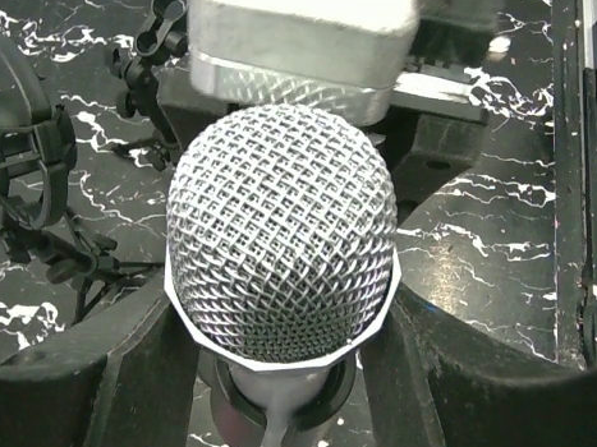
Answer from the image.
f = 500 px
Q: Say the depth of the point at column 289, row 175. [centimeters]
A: Looks like 8.5 centimeters.
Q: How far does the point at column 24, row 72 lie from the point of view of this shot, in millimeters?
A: I'd estimate 206 millimeters.
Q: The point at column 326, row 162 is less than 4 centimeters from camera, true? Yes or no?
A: No.
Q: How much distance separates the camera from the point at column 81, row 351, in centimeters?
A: The camera is 7.6 centimeters from the point at column 81, row 351.
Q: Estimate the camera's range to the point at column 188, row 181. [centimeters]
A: The camera is 8.9 centimeters from the point at column 188, row 181.
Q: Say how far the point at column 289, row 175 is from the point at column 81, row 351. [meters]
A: Around 0.043 meters.
